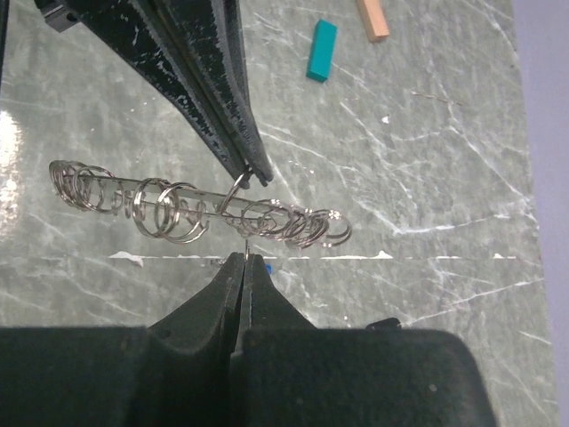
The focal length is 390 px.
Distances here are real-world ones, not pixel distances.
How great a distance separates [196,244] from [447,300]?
336 millimetres

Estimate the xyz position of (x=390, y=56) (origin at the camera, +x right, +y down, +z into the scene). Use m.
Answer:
(0.145, -0.215, 0.535)

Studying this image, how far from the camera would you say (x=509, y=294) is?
1.843 ft

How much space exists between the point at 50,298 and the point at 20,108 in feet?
0.589

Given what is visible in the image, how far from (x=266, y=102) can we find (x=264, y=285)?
0.374 m

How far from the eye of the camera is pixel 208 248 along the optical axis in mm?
398

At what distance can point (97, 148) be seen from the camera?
367 mm

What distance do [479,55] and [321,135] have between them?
1.065ft

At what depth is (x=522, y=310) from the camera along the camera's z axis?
1.862 ft

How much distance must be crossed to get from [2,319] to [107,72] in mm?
252

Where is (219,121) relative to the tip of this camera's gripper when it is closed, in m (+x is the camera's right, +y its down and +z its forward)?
(-0.006, -0.047, -0.027)

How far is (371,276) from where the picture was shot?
1.554 feet

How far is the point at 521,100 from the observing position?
0.632 m

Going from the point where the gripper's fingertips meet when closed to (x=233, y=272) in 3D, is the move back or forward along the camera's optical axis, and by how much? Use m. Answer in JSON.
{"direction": "back", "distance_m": 0.032}

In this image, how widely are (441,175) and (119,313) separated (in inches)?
17.33

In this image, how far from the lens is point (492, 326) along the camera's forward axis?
21.29 inches

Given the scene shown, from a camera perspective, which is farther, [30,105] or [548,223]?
[548,223]

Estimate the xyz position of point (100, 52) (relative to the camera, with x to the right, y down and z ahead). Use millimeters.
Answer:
(-188, -165, 380)

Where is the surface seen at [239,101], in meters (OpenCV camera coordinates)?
(-0.014, -0.034, 0.118)

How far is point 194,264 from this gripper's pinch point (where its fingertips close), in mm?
255

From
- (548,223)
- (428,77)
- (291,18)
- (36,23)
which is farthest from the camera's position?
(548,223)

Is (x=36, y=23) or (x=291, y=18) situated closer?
(x=36, y=23)

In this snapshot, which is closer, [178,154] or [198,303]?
[198,303]

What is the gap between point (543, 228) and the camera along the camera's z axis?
1.979 ft

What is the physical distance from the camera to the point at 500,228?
1.883 ft

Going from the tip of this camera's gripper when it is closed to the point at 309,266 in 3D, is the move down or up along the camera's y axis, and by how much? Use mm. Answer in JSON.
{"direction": "down", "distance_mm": 42}

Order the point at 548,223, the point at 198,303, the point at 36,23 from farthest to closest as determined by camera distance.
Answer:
the point at 548,223, the point at 36,23, the point at 198,303
